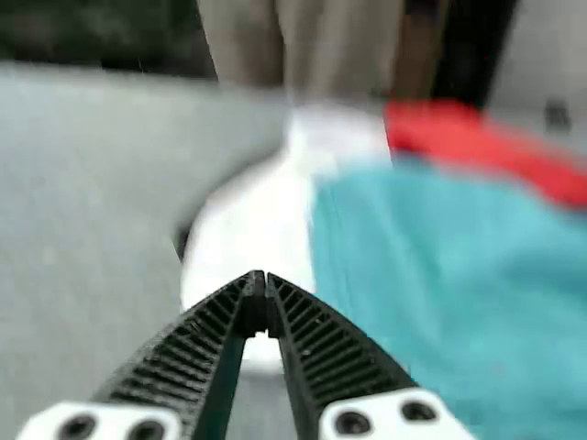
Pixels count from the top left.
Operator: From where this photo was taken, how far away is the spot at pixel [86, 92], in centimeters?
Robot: It's about 56 cm away.
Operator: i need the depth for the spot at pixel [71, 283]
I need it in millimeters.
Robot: Its depth is about 362 mm.
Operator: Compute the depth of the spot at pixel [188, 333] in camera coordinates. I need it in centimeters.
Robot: I'd say 10 cm.
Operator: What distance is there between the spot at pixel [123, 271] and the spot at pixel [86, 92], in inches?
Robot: roughly 12 in
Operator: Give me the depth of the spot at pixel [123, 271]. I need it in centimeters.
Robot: Roughly 36 cm from the viewpoint.
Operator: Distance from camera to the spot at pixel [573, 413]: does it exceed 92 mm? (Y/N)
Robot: Y.
